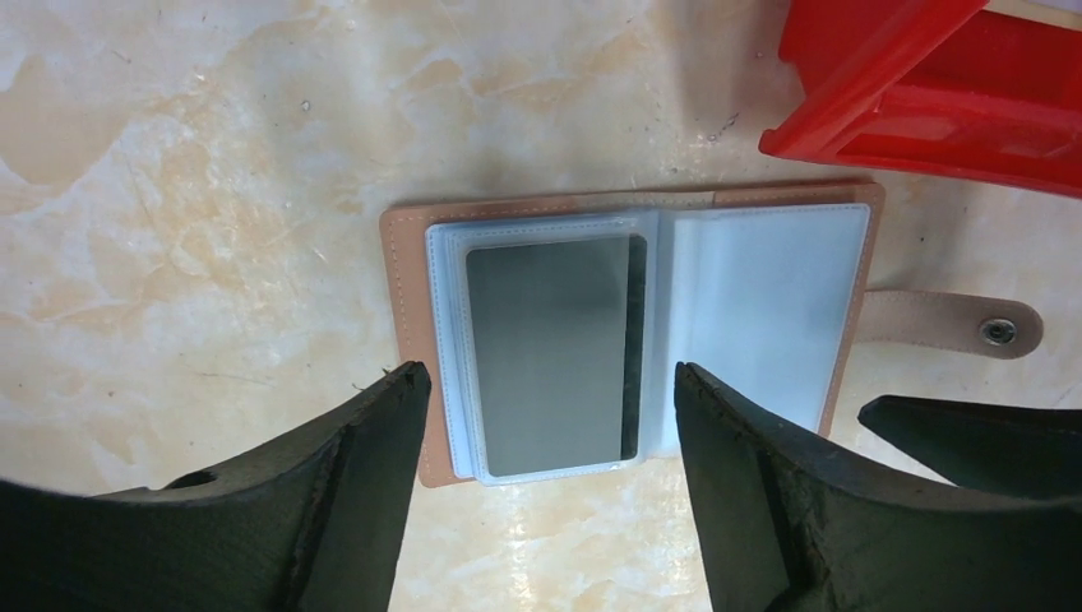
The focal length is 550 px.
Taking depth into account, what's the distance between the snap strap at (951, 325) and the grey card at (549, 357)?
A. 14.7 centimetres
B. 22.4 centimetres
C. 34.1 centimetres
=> A. 14.7 centimetres
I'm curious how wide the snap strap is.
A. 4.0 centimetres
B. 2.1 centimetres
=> B. 2.1 centimetres
